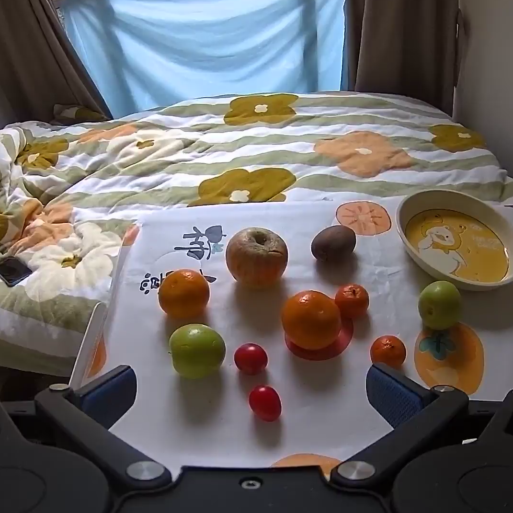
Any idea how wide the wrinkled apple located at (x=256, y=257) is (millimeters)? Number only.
71
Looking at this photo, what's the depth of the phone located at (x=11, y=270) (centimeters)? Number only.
80.4
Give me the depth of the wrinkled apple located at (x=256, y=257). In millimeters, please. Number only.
394
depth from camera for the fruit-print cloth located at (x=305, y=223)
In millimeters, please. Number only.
515
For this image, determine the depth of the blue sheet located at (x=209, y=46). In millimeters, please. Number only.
1412
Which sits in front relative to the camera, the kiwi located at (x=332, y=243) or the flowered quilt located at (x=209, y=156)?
kiwi
